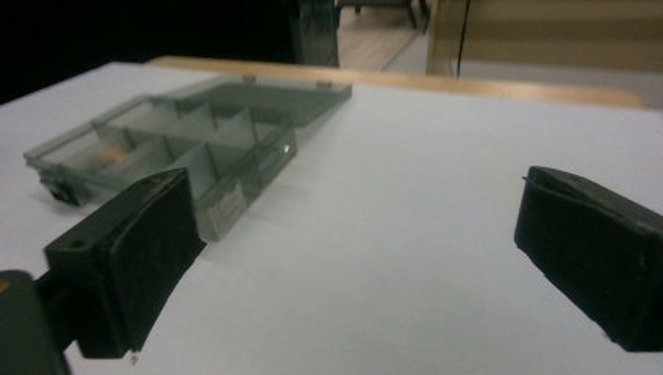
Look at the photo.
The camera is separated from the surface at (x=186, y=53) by 126 cm.
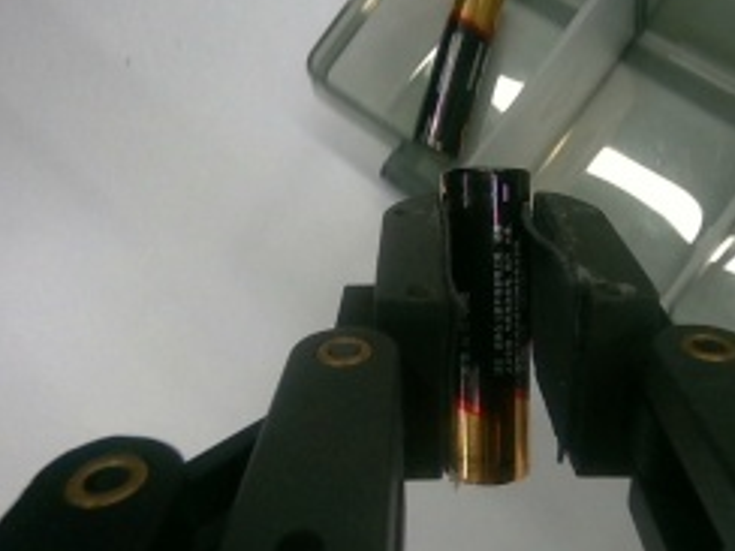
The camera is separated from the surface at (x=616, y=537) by 15 cm.
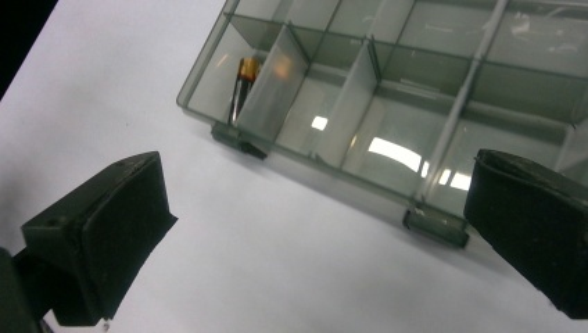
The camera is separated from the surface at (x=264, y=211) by 19 cm.
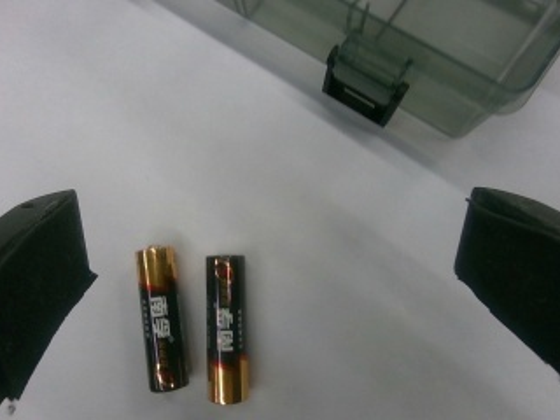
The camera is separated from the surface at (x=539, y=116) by 14 cm.
